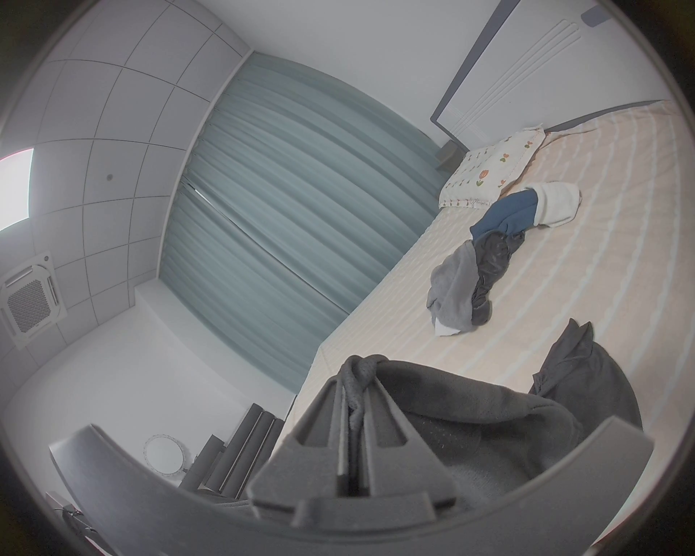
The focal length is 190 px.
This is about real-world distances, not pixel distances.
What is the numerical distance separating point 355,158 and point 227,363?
2835 millimetres

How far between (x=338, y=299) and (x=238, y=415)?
2.122 meters

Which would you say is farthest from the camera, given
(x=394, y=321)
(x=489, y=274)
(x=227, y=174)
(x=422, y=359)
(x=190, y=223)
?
(x=190, y=223)

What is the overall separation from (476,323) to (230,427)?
289.7 cm

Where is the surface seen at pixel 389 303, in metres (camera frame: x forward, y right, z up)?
(0.941, 0.219, -0.132)

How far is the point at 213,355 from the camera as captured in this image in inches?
82.02

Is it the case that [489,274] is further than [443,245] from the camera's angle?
No

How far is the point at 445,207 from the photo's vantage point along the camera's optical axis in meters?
1.088

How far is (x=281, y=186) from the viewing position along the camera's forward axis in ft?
5.043

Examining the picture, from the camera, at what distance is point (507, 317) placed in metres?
0.309

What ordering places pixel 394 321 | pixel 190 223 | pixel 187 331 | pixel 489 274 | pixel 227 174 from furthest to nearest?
1. pixel 187 331
2. pixel 190 223
3. pixel 227 174
4. pixel 394 321
5. pixel 489 274

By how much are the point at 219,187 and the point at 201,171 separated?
0.367 meters

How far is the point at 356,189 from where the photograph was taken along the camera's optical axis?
58.01 inches

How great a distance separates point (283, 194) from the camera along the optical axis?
155.9cm

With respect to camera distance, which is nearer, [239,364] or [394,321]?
[394,321]

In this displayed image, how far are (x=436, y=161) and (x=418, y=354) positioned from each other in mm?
1559

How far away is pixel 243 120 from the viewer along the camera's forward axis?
4.427 feet

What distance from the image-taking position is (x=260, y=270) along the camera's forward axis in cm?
183.8

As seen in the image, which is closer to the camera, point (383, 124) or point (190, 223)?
point (383, 124)

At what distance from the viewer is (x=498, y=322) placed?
12.81 inches

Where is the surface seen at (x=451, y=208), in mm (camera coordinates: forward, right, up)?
(976, 618, 408)

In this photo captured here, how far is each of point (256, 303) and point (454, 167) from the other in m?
2.320

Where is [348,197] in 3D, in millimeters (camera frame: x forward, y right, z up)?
(1504, 16, 678)
